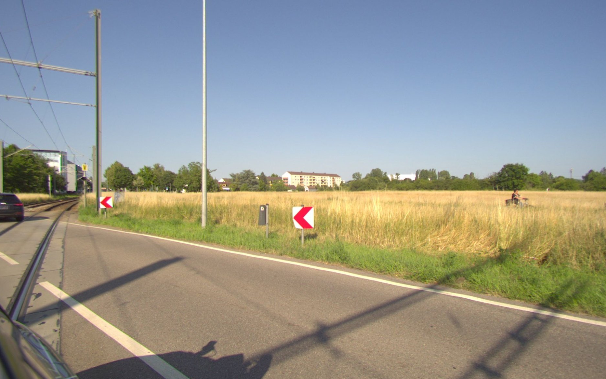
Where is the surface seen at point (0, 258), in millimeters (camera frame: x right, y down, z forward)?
(-6592, 1452, 7028)

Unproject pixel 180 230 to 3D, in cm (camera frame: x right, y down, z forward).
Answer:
(-371, 122, 984)

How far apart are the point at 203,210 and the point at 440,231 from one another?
8.24 meters

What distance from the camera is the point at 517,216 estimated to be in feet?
24.8

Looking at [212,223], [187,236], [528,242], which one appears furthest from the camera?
[212,223]

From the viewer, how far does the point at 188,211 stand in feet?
42.5

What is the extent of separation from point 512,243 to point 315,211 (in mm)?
3945

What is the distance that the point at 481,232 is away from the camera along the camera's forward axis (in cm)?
756

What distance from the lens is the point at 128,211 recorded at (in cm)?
1638

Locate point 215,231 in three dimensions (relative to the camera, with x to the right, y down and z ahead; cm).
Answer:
(-247, 116, 913)

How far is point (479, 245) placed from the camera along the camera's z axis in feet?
21.2

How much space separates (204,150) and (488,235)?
8142 mm

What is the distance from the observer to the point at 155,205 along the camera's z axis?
51.1 ft

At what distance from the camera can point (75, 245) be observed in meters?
8.55

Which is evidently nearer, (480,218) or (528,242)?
(528,242)

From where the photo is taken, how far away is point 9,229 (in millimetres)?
12498

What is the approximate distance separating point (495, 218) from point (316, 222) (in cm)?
410

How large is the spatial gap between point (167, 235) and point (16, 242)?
13.7 ft

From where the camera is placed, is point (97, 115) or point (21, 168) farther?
point (21, 168)

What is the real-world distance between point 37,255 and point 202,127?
5292mm

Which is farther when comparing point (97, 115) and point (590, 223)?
point (97, 115)

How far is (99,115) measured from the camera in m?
17.2

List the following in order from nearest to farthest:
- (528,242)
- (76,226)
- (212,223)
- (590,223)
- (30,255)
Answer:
(528,242)
(590,223)
(30,255)
(212,223)
(76,226)
